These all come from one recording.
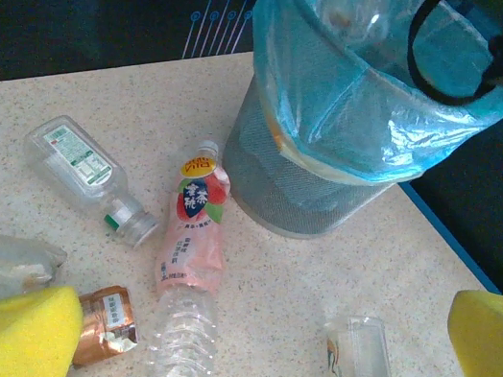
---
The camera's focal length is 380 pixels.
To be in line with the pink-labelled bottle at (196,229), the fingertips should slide 7.3cm left.
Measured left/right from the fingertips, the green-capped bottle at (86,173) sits 18.7cm left.
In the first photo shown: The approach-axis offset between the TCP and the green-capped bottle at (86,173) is 27.6cm.
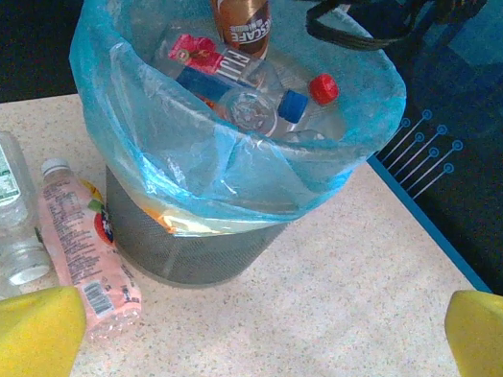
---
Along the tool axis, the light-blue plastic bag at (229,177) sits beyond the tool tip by 14.5cm.
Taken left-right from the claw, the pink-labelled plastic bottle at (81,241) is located 18.3cm left.
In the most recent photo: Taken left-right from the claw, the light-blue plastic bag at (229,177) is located 2.2cm left.
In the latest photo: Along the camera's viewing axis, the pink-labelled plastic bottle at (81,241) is 37.3cm out.
